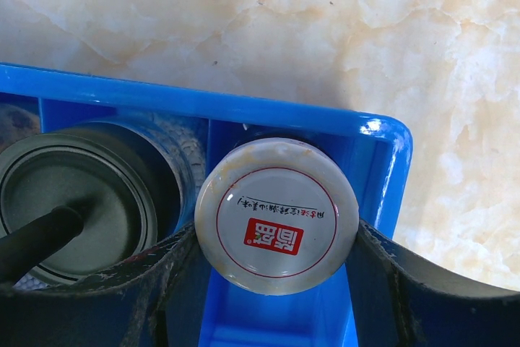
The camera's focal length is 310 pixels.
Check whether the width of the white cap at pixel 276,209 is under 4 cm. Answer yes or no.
no
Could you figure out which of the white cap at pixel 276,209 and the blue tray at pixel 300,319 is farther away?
Probably the blue tray.
